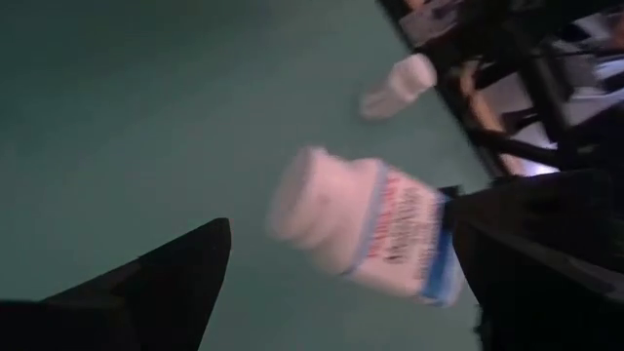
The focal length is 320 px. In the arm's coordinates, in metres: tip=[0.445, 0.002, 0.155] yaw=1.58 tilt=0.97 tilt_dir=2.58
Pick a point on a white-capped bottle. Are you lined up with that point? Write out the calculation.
White-capped bottle: pixel (356, 213)
Spot straight below the gripper: (314, 241)
Gap right in the image ≈ 0.014 m
Gap up in the image ≈ 0.012 m
Image right, in the arm's axes = (cos(yaw), sin(yaw)) = (cos(1.58), sin(1.58)) = (-0.009, 1.000)
Image up, in the arm's axes = (-sin(yaw), cos(yaw)) = (-1.000, -0.009)
Move = gap right × image right + gap up × image up = 0.014 × (-0.009, 1.000) + 0.012 × (-1.000, -0.009) = (-0.012, 0.014) m
Goal = tip + move = (0.445, 0.002) + (-0.012, 0.014) = (0.433, 0.016) m
Length of the move = √((-0.012)² + 0.014²) = 0.018 m
Lined up (within 0.02 m)? 0.018 < 0.02, so yes
